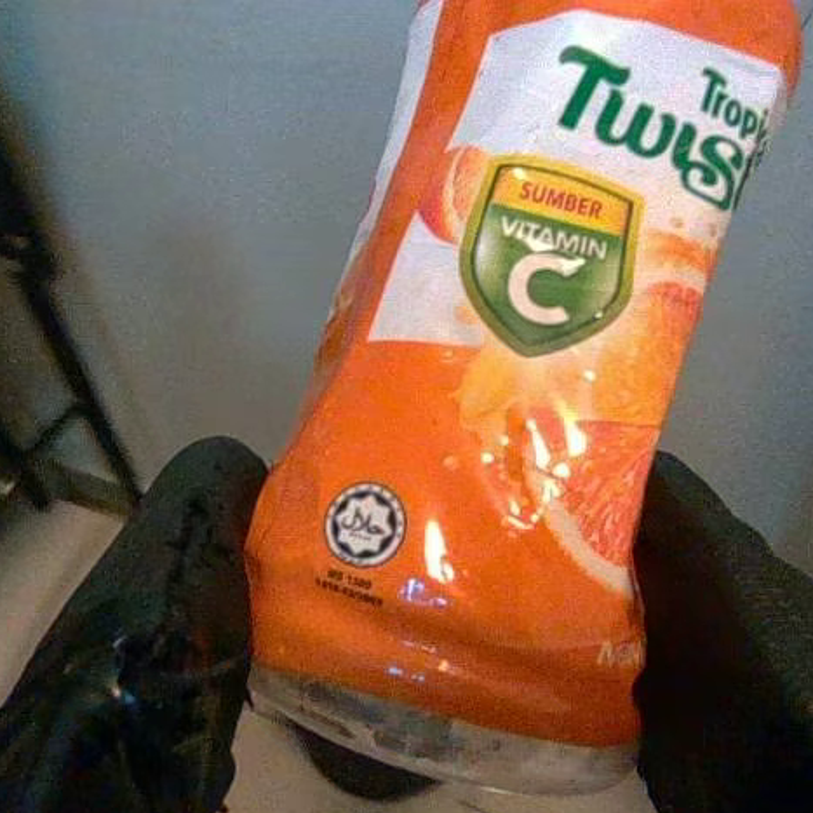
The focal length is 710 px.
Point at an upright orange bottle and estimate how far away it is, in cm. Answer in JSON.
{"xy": [507, 399], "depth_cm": 7.3}
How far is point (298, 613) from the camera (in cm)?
7.2
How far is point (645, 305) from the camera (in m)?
0.076
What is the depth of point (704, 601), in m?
0.067
